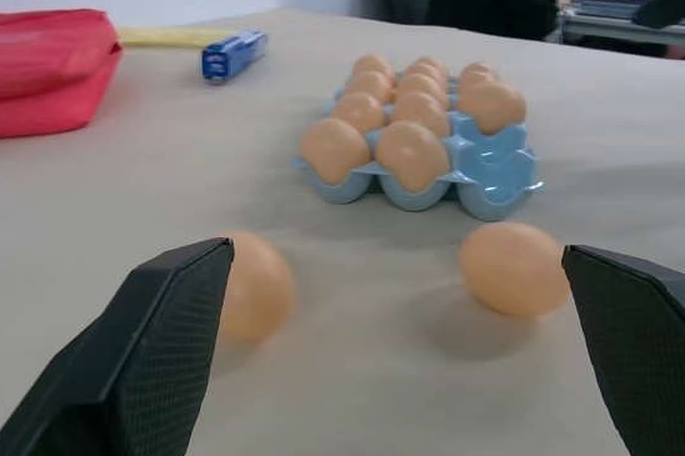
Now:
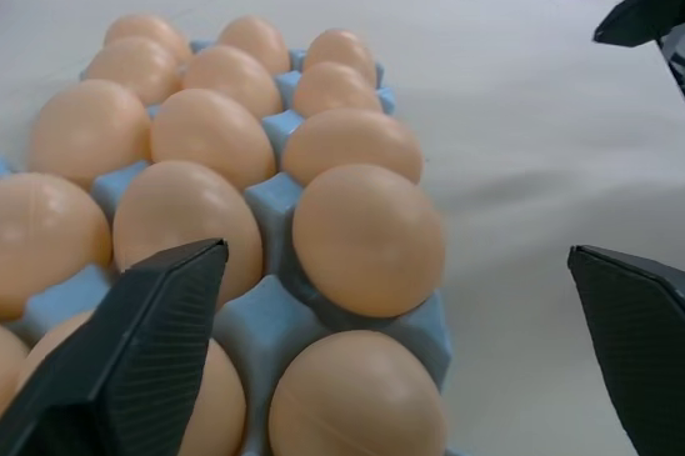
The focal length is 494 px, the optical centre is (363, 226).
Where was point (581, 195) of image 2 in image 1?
[651, 153]
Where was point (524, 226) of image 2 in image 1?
[610, 162]
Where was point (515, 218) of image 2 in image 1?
[605, 159]
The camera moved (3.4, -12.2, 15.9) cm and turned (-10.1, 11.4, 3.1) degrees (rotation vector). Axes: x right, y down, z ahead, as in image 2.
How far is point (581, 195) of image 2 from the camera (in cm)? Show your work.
Match in image 1: (651, 153)
Lens distortion: small
Corrected for the turn = (651, 153) rotated by (10.1, -11.4, -3.1) degrees = (534, 59)
Parallax in y = 59 - 195 = -136 px
Pixels from centre = 59 - 226 = -167 px
Depth = (focal length * move down - pixels from centre * move ahead) / parallax = (494 * (-12.2) - (-167) * 15.9) / (-136) = (-6026.8 - (-2655.3)) / (-136) = -3371.5 / (-136) = 24.8 cm
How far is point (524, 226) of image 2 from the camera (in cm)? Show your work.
Match in image 1: (610, 162)
Lens distortion: small
Corrected for the turn = (610, 162) rotated by (10.1, -11.4, -3.1) degrees = (498, 68)
Parallax in y = 68 - 226 = -158 px
Pixels from centre = 68 - 226 = -158 px
Depth = (focal length * move down - pixels from centre * move ahead) / parallax = (494 * (-12.2) - (-158) * 15.9) / (-158) = (-6026.8 - (-2512.2)) / (-158) = -3514.6 / (-158) = 22.2 cm
